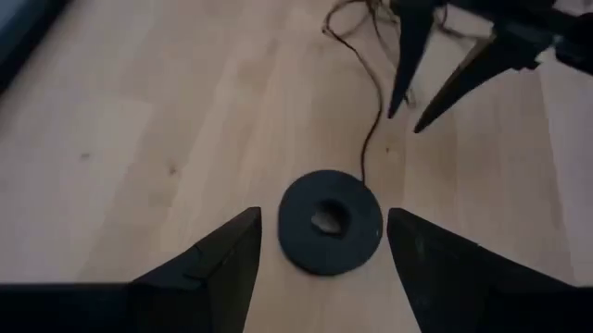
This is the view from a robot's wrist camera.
<question>Looking at the image, does the puck at [331, 222] sit to the right of the end effector?
A) No
B) Yes</question>
<answer>B</answer>
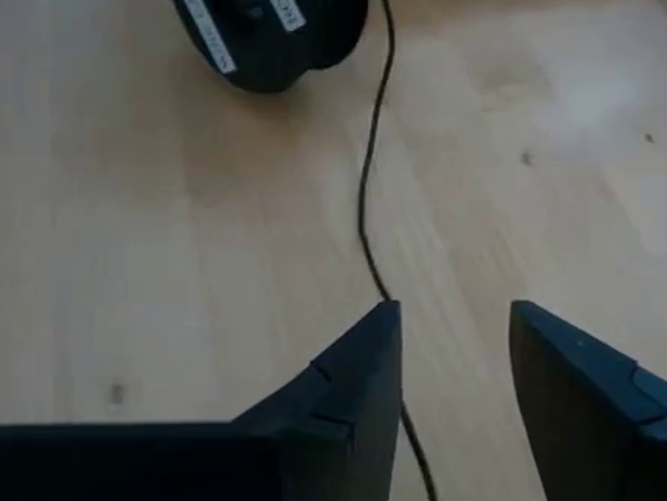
<question>Looking at the image, does the puck at [268, 17] sit to the right of the end effector?
A) Yes
B) No</question>
<answer>B</answer>
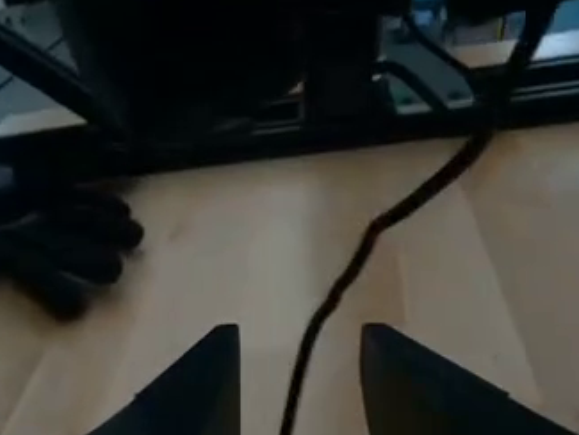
<question>Looking at the image, does the gloves at [0, 239] sit to the right of the end effector?
A) No
B) Yes</question>
<answer>A</answer>
